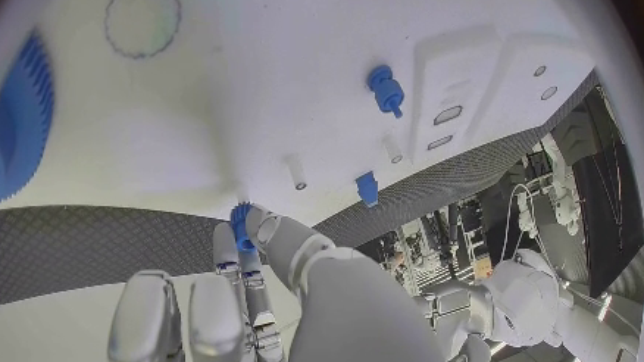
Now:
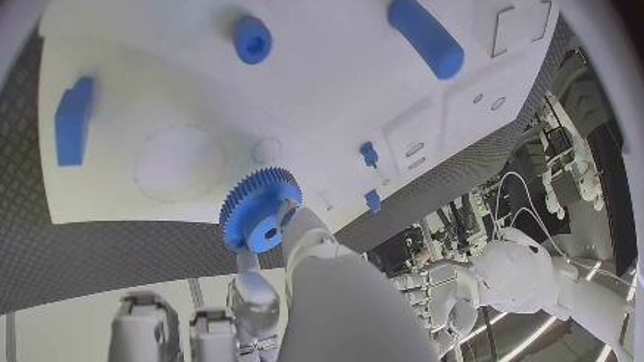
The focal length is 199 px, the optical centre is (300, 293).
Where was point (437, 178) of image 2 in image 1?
[443, 175]
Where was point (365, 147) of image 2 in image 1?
[381, 74]
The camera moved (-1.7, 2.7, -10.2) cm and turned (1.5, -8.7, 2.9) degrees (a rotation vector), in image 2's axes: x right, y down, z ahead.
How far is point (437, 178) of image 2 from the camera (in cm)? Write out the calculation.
In image 1: (443, 175)
Lens distortion: too large to triangulate
Depth ≈ 31.8 cm
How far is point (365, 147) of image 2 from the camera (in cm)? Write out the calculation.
In image 1: (381, 74)
Lens distortion: too large to triangulate
Depth ≈ 16.9 cm
